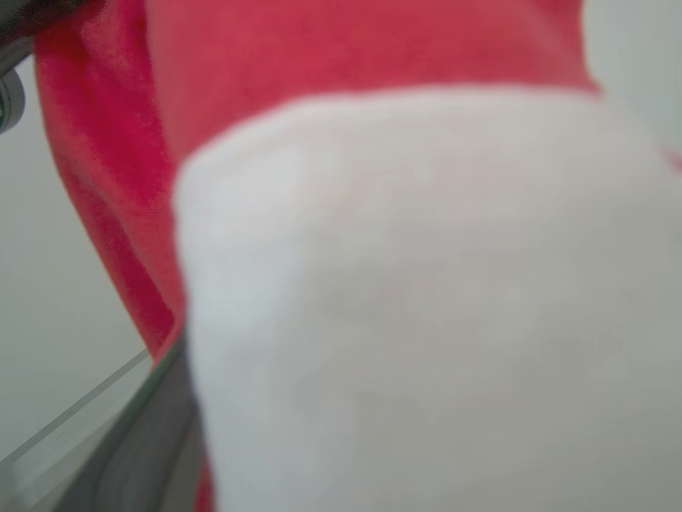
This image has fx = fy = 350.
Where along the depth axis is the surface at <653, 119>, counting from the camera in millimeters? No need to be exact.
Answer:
505 mm.
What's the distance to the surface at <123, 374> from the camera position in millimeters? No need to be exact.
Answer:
624 mm.
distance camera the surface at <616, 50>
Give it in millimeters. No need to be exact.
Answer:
490 mm.
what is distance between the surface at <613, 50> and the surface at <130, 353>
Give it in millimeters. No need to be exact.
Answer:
878 mm.
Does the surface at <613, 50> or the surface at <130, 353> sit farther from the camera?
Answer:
The surface at <130, 353>.
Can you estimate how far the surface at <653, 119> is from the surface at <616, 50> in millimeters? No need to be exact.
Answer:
104 mm.
